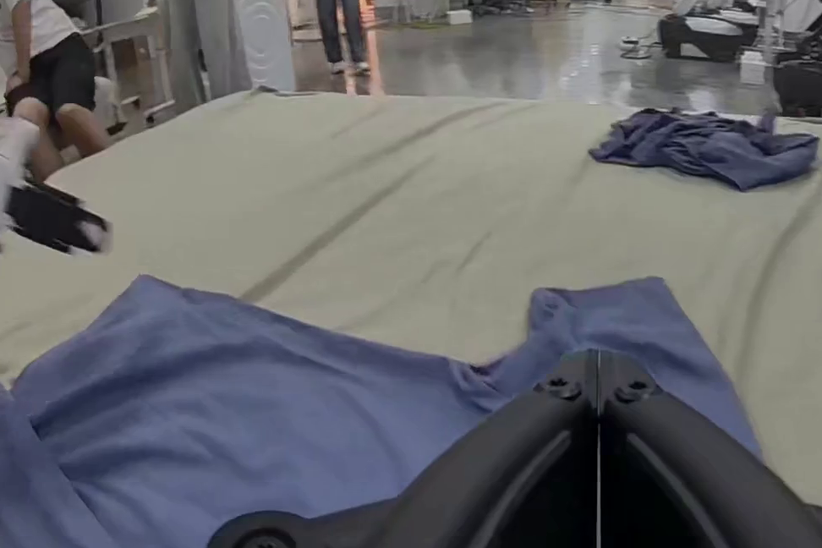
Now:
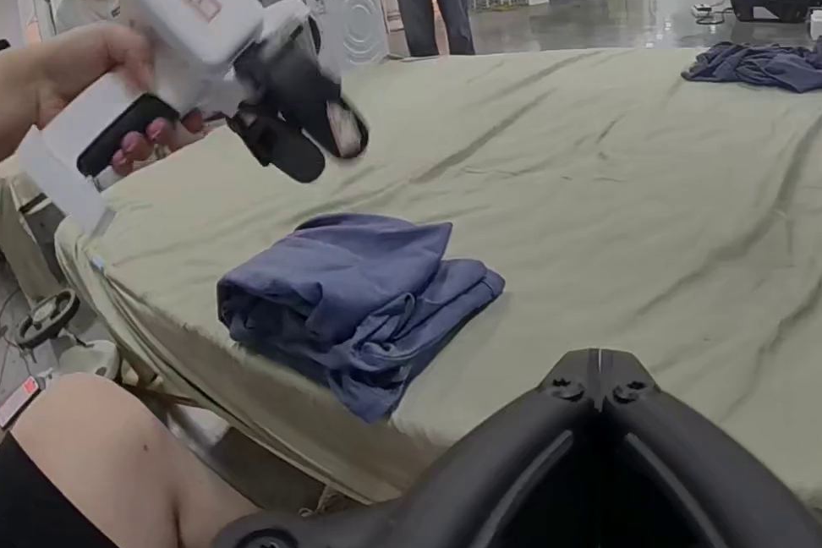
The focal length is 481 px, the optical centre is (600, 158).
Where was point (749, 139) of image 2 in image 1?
[676, 282]
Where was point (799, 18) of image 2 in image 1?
[729, 58]
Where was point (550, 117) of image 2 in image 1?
[407, 217]
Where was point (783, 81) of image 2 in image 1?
[721, 173]
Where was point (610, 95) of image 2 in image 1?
[494, 179]
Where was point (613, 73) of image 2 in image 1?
[506, 140]
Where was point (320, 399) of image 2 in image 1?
out of view
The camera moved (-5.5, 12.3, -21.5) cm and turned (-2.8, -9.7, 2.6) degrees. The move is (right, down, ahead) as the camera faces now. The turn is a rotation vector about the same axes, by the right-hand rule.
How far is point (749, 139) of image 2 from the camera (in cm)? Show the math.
Match in image 1: (676, 282)
Lens distortion: small
Corrected for the turn = (676, 282) rotated by (2.8, 9.7, -2.6) degrees = (767, 256)
Parallax in y = 256 - 139 = 117 px
Pixels from centre = 256 - 158 = 98 px
Depth = (focal length * move down - pixels from centre * move ahead) / parallax = (481 * 12.3 - 98 * (-21.5)) / 117 = (5916.3 - (-2107)) / 117 = 8023.3 / 117 = 68.6 cm
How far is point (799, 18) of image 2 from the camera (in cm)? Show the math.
Match in image 1: (729, 58)
Lens distortion: too large to triangulate
Depth by eye ≈ 394.0 cm
